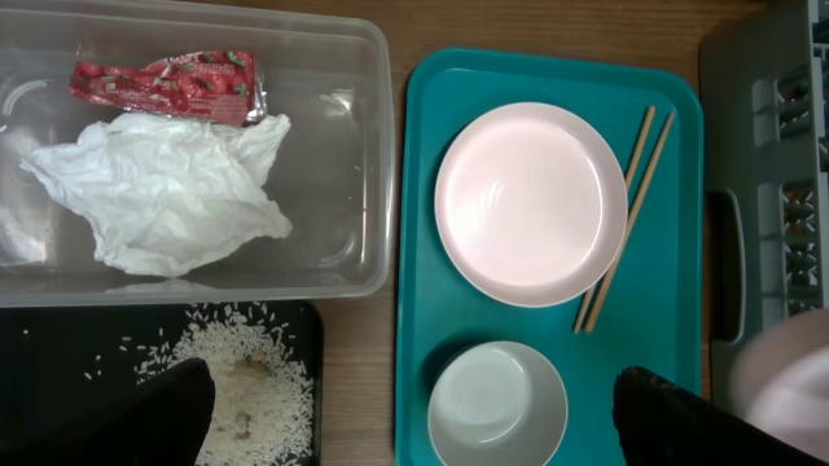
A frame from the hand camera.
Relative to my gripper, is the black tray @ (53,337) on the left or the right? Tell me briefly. Left, I think.
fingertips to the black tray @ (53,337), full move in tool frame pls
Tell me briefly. It's 290 mm left, 149 mm down and 192 mm forward.
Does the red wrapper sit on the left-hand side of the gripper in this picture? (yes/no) yes
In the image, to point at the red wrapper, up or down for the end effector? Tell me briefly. Go up to aim at the red wrapper.
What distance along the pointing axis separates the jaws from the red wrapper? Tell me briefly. 267 mm more.
